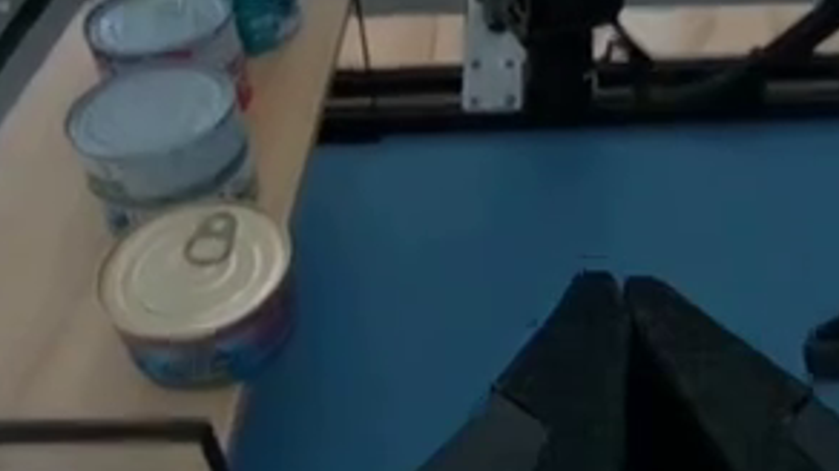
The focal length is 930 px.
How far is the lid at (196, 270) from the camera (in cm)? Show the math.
Physical size ≈ 8.2 cm
Edge pixels: (109, 314), (281, 228)
Apparent size = √((281 - 109)² + (314 - 228)²) = 192 px
Depth = focal length · physical size / apparent size = 930 · 8.2 / 192 = 39.7 cm
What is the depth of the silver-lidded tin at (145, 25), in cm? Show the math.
Physical size ≈ 9.2 cm
Edge pixels: (91, 13), (242, 48)
Apparent size = √((242 - 91)² + (48 - 13)²) = 155 px
Depth = focal length · physical size / apparent size = 930 · 9.2 / 155 = 55.2 cm
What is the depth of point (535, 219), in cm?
71.4
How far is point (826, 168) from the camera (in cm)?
75.3
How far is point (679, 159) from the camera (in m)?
0.765
